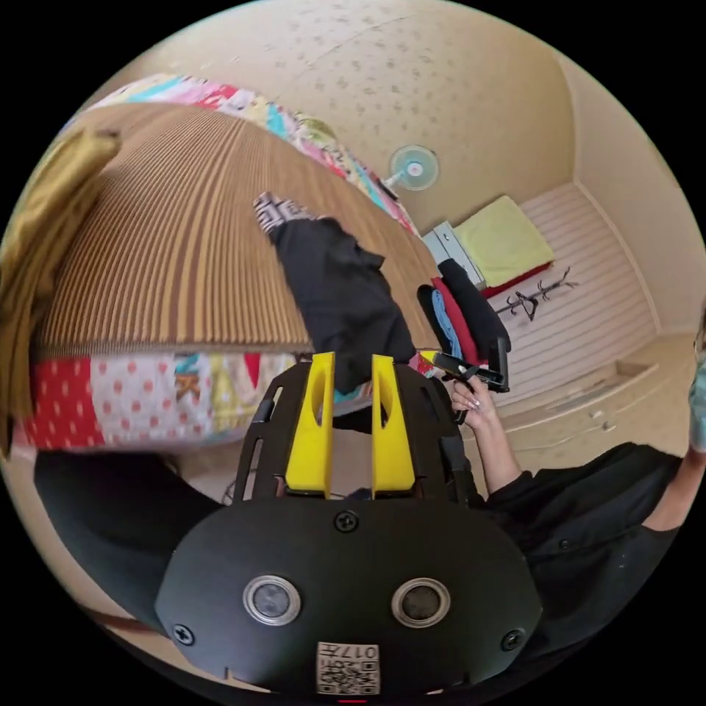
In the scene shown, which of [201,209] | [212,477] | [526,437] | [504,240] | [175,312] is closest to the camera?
[175,312]

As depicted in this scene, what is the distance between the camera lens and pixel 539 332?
227.8 cm

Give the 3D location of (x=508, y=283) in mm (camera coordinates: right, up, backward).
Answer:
(2175, 1095, -2372)

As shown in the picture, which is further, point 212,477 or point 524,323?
point 524,323

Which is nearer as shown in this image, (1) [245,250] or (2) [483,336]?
(1) [245,250]

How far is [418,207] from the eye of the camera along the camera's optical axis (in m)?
2.239

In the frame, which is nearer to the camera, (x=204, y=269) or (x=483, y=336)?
(x=204, y=269)

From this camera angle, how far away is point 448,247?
255.2 cm

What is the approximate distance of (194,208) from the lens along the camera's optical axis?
23.9cm

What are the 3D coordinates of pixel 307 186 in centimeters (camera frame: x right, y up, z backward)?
(-17.4, 62.4, -58.0)

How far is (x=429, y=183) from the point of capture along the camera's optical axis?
1.476m

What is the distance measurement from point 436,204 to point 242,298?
120.60 inches

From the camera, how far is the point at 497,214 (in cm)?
212.1

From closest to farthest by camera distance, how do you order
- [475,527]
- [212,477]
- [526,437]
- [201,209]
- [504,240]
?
[475,527], [201,209], [212,477], [526,437], [504,240]

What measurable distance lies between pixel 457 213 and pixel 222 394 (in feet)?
11.507

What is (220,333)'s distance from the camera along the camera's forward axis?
0.235 meters

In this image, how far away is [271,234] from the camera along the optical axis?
34.0 cm

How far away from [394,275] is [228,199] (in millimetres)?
651

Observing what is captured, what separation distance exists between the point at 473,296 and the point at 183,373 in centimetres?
98.7

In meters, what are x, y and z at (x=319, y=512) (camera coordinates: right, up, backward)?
(-0.010, -0.042, -0.048)

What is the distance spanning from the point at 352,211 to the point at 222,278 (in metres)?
0.777

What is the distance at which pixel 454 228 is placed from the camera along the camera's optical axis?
2.624 metres

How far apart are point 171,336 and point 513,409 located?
138.35 inches
